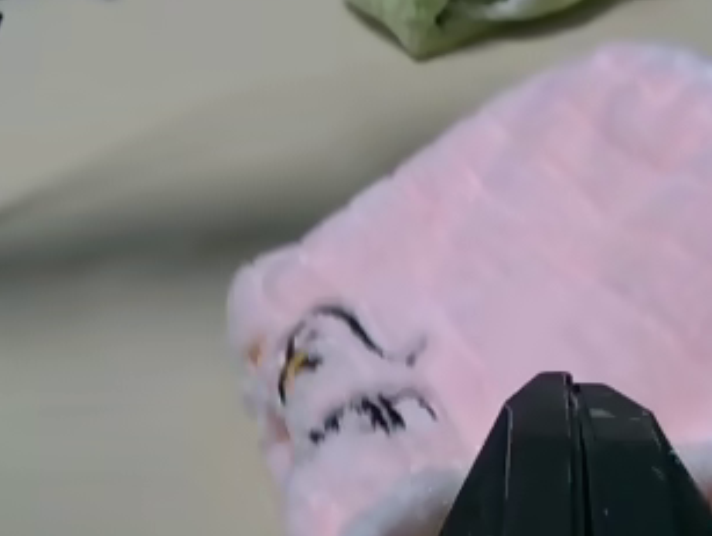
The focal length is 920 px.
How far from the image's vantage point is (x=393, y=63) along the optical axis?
0.414 m

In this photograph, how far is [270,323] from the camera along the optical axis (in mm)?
173

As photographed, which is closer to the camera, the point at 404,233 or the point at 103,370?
the point at 404,233

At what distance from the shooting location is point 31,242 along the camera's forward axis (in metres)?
0.349

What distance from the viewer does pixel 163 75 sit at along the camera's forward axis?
0.468m

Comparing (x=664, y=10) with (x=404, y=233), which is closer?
(x=404, y=233)

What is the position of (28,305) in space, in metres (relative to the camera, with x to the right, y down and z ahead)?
(-0.104, 0.012, 0.311)

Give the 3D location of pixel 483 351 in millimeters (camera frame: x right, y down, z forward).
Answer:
(21, 13, 145)

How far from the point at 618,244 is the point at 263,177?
21.8 centimetres

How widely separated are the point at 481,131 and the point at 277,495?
0.094m

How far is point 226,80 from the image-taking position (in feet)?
1.455

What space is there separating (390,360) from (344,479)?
2.6 cm

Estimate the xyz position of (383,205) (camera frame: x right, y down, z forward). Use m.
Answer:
(0.006, -0.012, 0.180)

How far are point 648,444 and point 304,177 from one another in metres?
0.254

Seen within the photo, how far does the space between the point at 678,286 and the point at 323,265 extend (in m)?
0.067

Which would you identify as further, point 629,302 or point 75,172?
point 75,172

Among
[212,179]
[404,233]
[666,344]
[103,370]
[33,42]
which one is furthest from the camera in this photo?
[33,42]

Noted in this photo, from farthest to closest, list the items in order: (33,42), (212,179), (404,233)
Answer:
(33,42), (212,179), (404,233)

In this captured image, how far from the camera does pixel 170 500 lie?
21.9 cm

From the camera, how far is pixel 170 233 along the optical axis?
0.329m

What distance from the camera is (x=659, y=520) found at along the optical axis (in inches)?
3.40

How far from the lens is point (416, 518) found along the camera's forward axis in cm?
11.6

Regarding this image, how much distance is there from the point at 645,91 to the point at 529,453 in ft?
0.310
